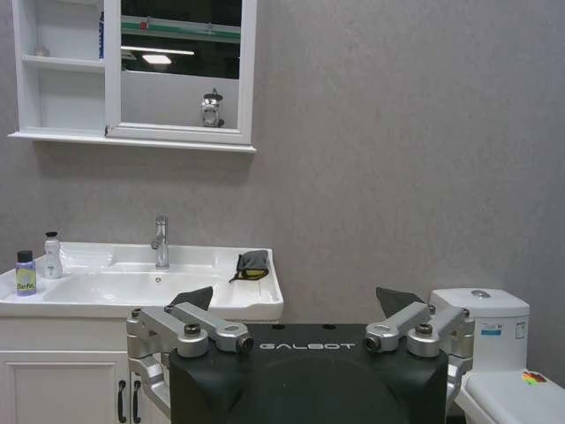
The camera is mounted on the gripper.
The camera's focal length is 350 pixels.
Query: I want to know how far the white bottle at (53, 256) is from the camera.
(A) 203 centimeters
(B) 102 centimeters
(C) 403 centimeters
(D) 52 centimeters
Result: (B)
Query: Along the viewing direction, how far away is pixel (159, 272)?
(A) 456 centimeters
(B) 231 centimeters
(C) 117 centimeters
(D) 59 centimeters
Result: (C)
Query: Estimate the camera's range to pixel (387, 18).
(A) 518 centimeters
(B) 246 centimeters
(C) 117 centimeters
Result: (C)
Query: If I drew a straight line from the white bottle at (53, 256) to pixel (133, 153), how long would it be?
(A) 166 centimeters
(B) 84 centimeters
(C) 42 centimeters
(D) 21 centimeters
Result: (C)
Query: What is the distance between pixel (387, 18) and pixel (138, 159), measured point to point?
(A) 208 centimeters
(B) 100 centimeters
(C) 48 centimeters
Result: (B)
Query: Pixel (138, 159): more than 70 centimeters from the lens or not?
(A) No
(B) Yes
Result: (B)
